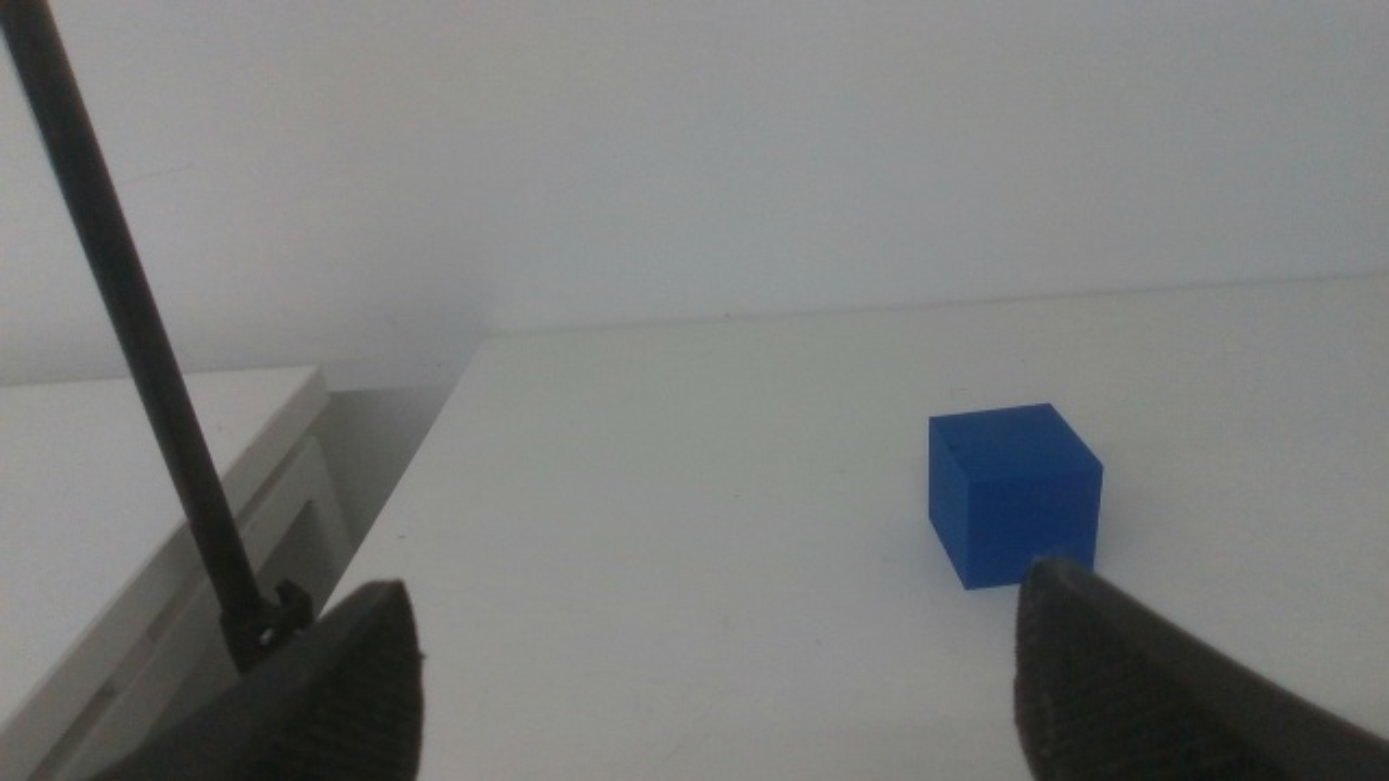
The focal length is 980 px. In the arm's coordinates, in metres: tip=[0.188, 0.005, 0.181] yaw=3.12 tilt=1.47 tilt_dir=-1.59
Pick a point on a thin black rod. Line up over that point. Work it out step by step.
Thin black rod: at (131, 326)
Spot straight below the gripper: below the image
Error right in the image ≈ -0.250 m
Error up in the image ≈ 0.300 m
Image right, in the arm's axes = (cos(yaw), sin(yaw)) = (cos(3.12), sin(3.12)) = (-1.000, 0.022)
Image up, in the arm's axes = (-sin(yaw), cos(yaw)) = (-0.022, -1.000)
Move = error right × image right + error up × image up = -0.250 × (-1.000, 0.022) + 0.300 × (-0.022, -1.000) = (0.243, -0.305) m
Target = tip + move = (0.188, 0.005) + (0.243, -0.305) = (0.431, -0.300) m
Distance to move = √(0.243² + (-0.305)²) = 0.390 m
Lined up to begin with (within 0.02 m)? 0.390 ≥ 0.02, so no
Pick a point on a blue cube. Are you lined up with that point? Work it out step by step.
Blue cube: at (1014, 497)
Spot straight below the gripper: below the image
Error right in the image ≈ 0.106 m
Error up in the image ≈ 0.215 m
Image right, in the arm's axes = (cos(yaw), sin(yaw)) = (cos(3.12), sin(3.12)) = (-1.000, 0.022)
Image up, in the arm's axes = (-sin(yaw), cos(yaw)) = (-0.022, -1.000)
Move = error right × image right + error up × image up = 0.106 × (-1.000, 0.022) + 0.215 × (-0.022, -1.000) = (-0.111, -0.213) m
Target = tip + move = (0.188, 0.005) + (-0.111, -0.213) = (0.077, -0.208) m
Distance to move = √((-0.111)² + (-0.213)²) = 0.240 m
Lined up (within 0.02 m)? 0.240 ≥ 0.02, so no
